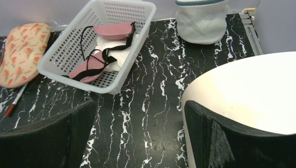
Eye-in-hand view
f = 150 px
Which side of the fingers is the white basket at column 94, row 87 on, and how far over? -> left 11.9 centimeters
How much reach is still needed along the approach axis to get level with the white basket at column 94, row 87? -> approx. 14.9 centimeters
